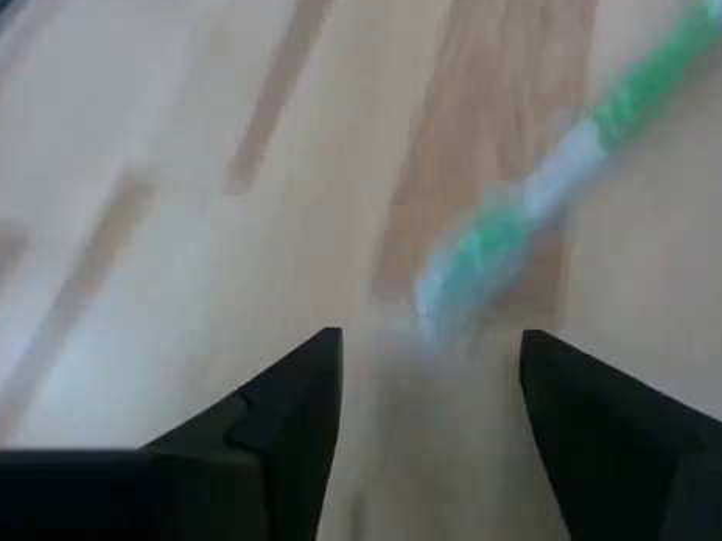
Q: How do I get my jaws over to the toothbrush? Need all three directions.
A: 1.0 centimeters right, 1.3 centimeters up and 1.7 centimeters forward
